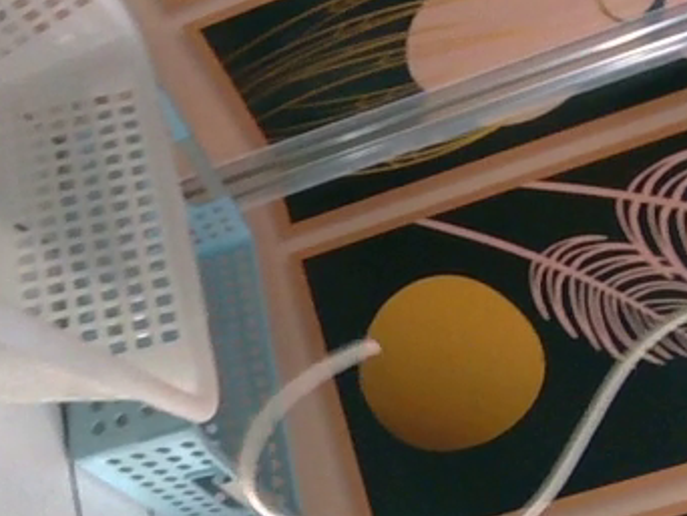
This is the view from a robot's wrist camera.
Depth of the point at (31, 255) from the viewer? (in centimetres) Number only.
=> 42.9
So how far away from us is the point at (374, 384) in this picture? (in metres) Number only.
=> 0.799
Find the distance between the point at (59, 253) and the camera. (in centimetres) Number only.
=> 43.1
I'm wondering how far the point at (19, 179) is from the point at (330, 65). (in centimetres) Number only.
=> 38.3
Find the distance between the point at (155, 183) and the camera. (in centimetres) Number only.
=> 44.9
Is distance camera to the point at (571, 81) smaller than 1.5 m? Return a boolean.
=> true
